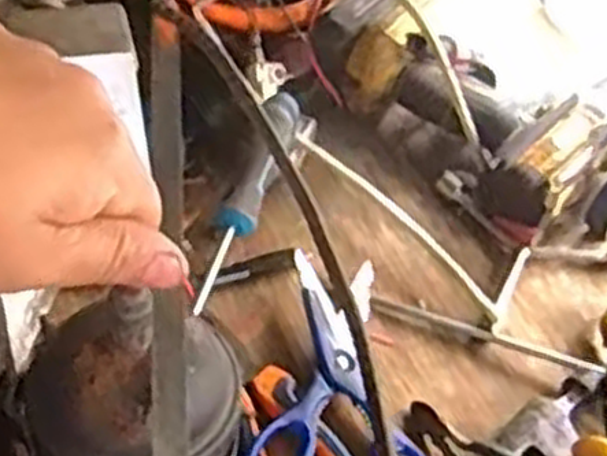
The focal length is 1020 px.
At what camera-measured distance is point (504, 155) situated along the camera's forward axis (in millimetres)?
713

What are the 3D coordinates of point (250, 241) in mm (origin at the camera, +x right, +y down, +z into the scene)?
(-37, 10, 700)

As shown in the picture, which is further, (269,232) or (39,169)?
(269,232)

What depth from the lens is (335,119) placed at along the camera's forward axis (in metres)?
0.780

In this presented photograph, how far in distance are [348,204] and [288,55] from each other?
0.175m

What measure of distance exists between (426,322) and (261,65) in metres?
0.230

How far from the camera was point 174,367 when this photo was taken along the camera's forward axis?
1.154ft

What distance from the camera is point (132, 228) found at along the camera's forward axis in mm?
305

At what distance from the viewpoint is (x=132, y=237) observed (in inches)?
11.89

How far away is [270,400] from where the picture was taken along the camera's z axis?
598 mm

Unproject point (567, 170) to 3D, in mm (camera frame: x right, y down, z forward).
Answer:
(175, -37, 699)

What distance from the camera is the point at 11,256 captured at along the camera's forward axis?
0.912 feet

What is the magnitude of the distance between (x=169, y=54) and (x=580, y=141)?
365 millimetres

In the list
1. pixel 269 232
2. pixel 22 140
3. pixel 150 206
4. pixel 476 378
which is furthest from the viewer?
pixel 269 232

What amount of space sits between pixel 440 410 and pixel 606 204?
21.1 centimetres

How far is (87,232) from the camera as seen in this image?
0.954ft

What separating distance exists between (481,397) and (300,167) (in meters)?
0.216

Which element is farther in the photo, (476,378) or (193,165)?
(193,165)

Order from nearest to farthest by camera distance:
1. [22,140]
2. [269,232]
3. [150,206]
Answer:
[22,140] < [150,206] < [269,232]

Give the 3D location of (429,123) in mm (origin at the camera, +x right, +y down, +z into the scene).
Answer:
(94, -77, 787)

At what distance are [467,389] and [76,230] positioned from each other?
40.2cm

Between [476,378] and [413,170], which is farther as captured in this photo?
[413,170]

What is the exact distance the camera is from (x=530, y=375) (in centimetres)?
64.3
